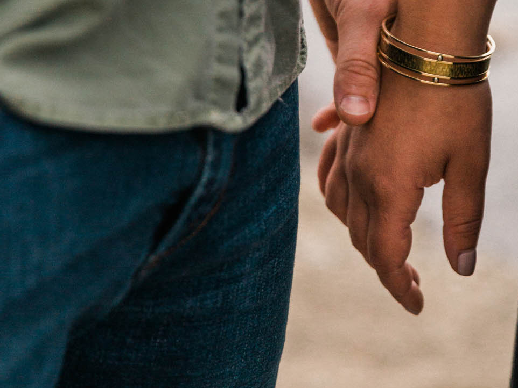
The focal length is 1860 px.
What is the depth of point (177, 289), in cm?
89.0
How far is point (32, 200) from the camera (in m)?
0.772
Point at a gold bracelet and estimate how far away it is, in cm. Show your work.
Pixel: (432, 61)
Opposite edges: (378, 50), (487, 73)
Size in the image = √((487 − 378)² + (73 − 50)²) = 111 px
Physical size ≈ 6.1 cm
Distance from the camera = focal length × physical size ÷ size in the image = 1860 × 6.1 ÷ 111 = 102.2 cm
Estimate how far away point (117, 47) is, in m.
0.793
